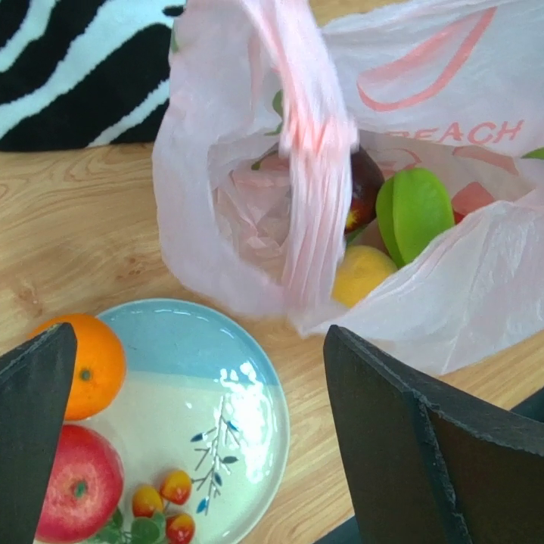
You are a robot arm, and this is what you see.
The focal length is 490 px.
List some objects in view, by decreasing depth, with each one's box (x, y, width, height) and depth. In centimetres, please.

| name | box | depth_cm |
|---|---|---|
| yellow fruit | [332, 245, 65, 63] | 39.0 |
| green fruit | [376, 168, 79, 99] | 37.3 |
| orange fruit | [30, 313, 96, 108] | 33.0 |

